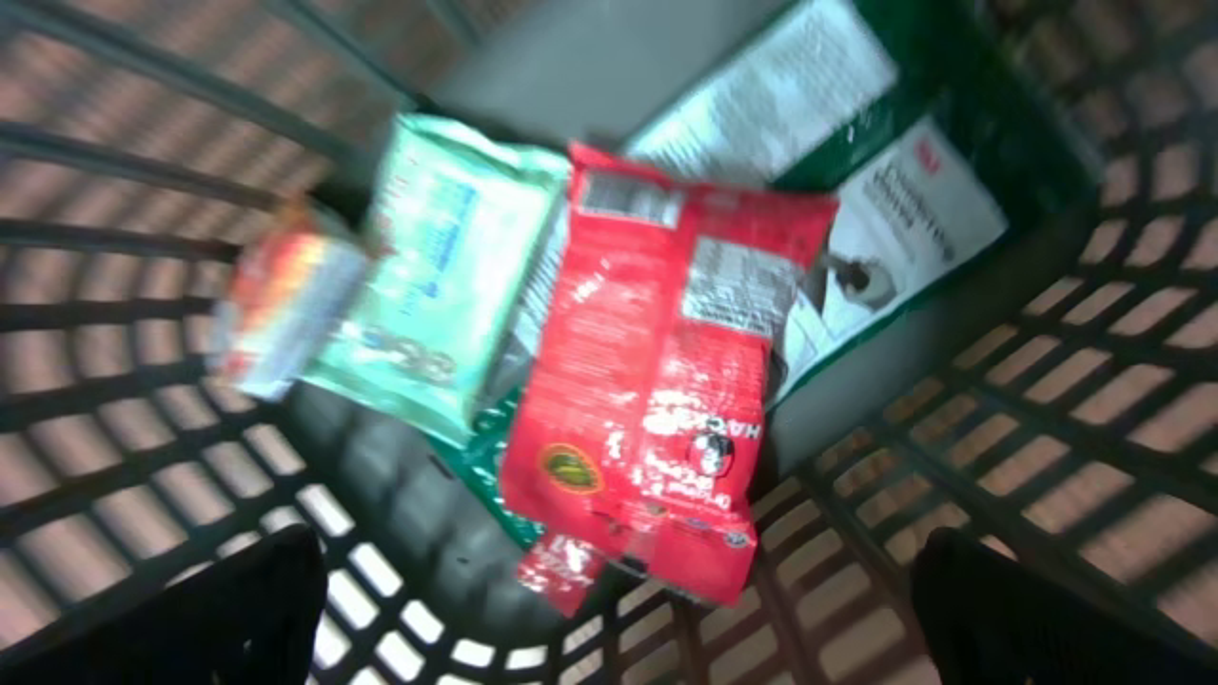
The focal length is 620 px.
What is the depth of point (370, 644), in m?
0.254
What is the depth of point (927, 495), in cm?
20.9
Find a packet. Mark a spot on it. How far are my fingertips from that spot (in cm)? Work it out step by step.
Where the fingertips would meet: pixel (608, 562), depth ≈ 9.5 cm
Packet: pixel (467, 189), depth ≈ 25.3 cm
Ahead = object depth - fingertip depth = 25.3 - 9.5 = 15.8 cm
Right of the fingertips ≈ -5.9 cm
Down from the fingertips ≈ -9.7 cm
Distance = √(ahead² + right² + down²) = √(15.8² + (-5.9)² + (-9.7)²) = 19.5 cm
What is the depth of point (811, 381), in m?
0.273
